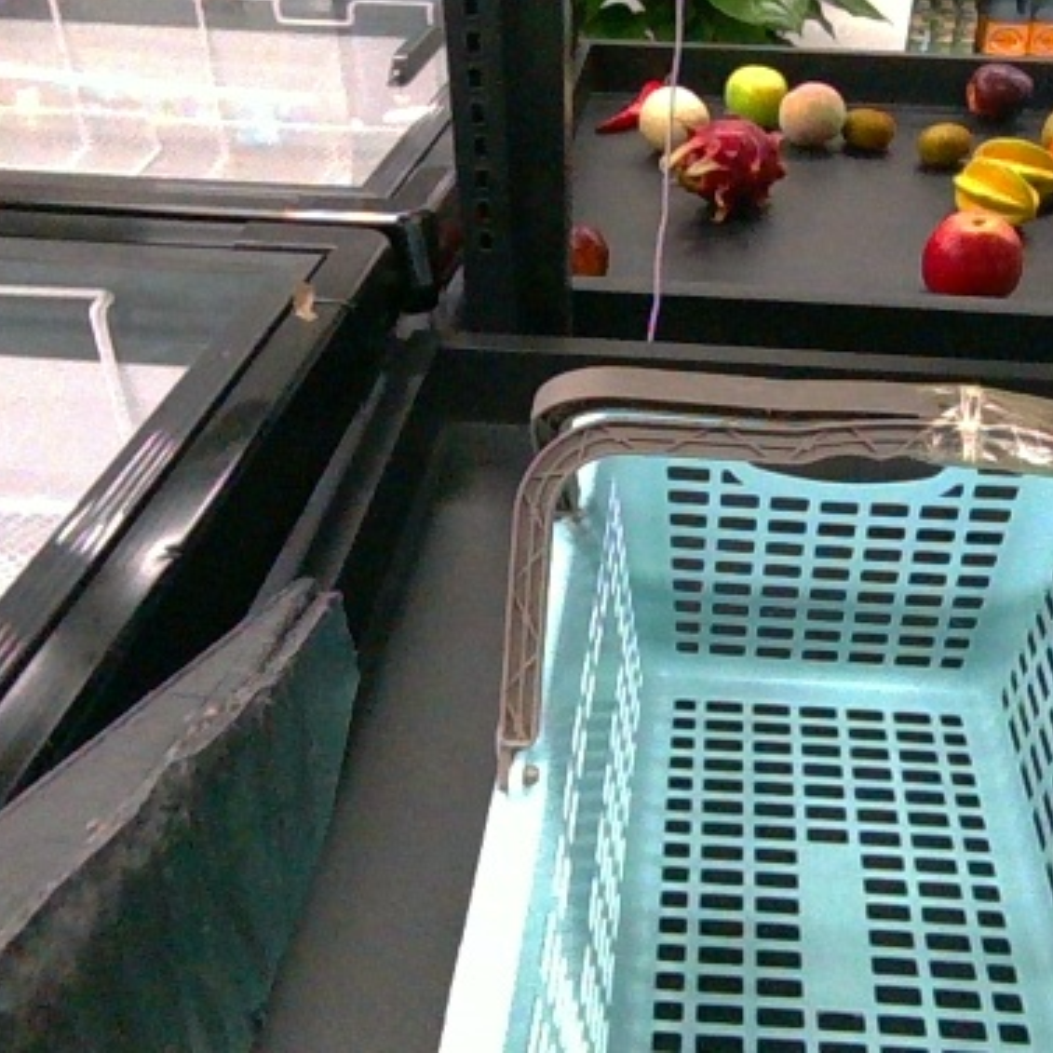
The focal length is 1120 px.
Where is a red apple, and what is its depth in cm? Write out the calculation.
Location: (976, 249)
Edges: (926, 250), (1023, 256)
Size in the image = √((1023 − 926)² + (256 − 250)²) = 97 px
Real size ≈ 9.3 cm
Depth = focal length × real size / size in the image = 1120 × 9.3 / 97 = 107.4 cm
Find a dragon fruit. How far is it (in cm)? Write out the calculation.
Location: (727, 160)
Edges: (699, 131), (766, 198)
Size in the image = √((766 − 699)² + (198 − 131)²) = 95 px
Real size ≈ 10.7 cm
Depth = focal length × real size / size in the image = 1120 × 10.7 / 95 = 126.1 cm
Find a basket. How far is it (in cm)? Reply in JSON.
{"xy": [884, 761], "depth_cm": 64.2}
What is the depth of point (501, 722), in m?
0.376
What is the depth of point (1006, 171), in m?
1.271
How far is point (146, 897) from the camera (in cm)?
6.9
